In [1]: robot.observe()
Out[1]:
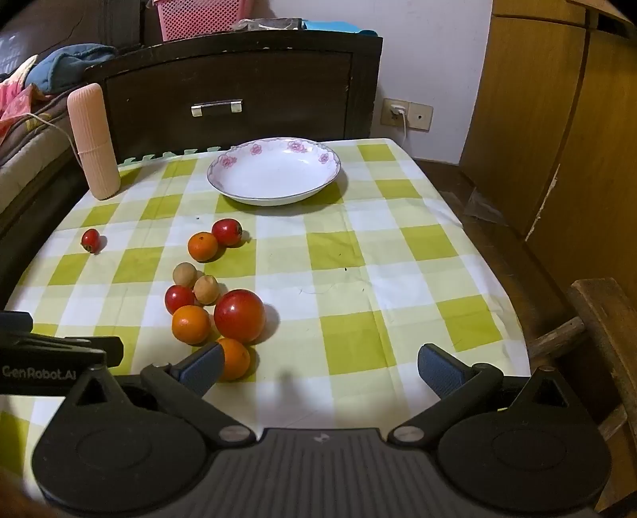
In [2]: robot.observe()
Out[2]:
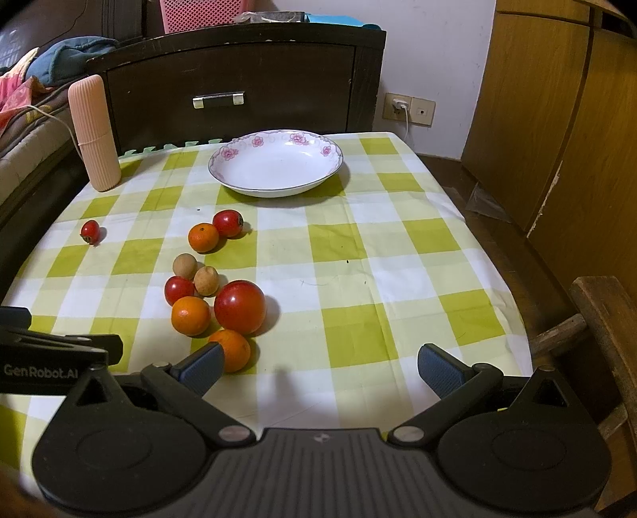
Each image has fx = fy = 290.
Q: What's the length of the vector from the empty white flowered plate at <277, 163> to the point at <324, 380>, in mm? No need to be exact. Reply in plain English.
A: The straight-line distance between the empty white flowered plate at <277, 163> and the point at <324, 380> is 320 mm.
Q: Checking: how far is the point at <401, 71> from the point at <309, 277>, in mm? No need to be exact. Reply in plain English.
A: The real-world distance between the point at <401, 71> and the point at <309, 277> is approximately 810 mm.
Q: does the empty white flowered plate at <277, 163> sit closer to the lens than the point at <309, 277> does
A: No
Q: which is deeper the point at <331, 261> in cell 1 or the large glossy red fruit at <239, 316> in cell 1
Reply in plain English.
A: Comparing the point at <331, 261> in cell 1 with the large glossy red fruit at <239, 316> in cell 1, the object at greater depth is the point at <331, 261> in cell 1.
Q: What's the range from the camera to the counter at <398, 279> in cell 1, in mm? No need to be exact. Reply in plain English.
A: The estimated depth of the counter at <398, 279> in cell 1 from the camera is 290 mm.
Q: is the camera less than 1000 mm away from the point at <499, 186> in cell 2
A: Yes
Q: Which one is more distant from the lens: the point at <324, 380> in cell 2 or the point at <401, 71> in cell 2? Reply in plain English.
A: In terms of distance to the camera, between the point at <324, 380> in cell 2 and the point at <401, 71> in cell 2 the larger belongs to the point at <401, 71> in cell 2.
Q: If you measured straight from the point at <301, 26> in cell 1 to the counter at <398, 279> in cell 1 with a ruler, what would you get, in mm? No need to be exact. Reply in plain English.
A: As the crow flies, the point at <301, 26> in cell 1 to the counter at <398, 279> in cell 1 is 571 mm.
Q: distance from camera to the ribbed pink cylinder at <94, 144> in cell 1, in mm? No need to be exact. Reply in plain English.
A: From where the picture was taken, the ribbed pink cylinder at <94, 144> in cell 1 is about 305 mm away.
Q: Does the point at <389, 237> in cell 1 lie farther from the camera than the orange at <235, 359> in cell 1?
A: Yes
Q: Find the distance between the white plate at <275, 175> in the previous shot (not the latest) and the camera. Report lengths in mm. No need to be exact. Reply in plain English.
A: In camera coordinates, the white plate at <275, 175> in the previous shot (not the latest) has a depth of 408 mm.
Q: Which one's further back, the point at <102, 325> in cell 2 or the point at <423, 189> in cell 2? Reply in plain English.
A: Looking at the point at <102, 325> in cell 2 and the point at <423, 189> in cell 2, the one further back is the point at <423, 189> in cell 2.
